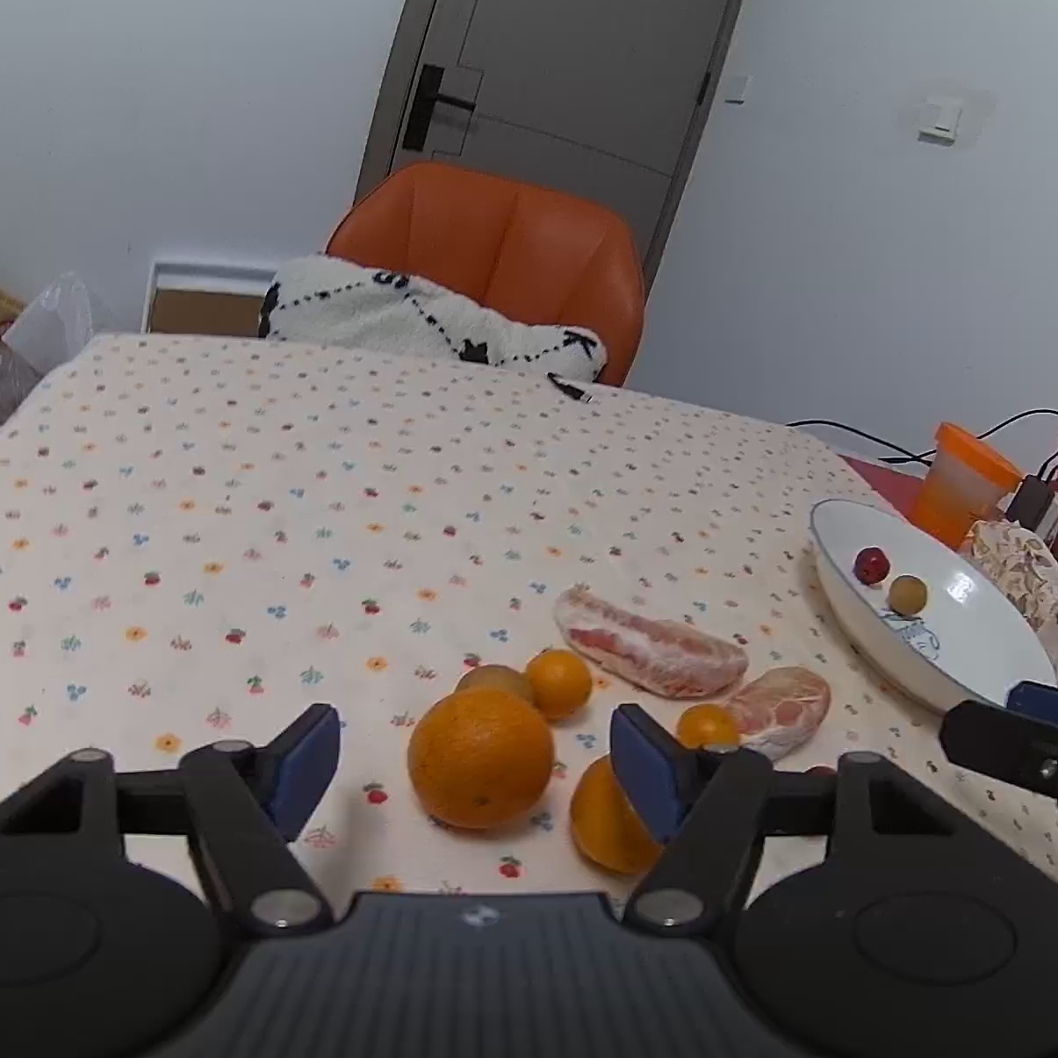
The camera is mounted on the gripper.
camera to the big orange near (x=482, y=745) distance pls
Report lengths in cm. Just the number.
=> 16.9
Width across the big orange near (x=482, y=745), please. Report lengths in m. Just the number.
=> 0.041
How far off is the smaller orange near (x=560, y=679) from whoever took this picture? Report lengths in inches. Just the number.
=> 8.7
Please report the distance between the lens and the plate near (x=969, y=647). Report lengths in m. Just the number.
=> 0.350
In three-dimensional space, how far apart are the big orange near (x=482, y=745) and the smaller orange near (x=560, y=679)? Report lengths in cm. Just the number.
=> 6.0
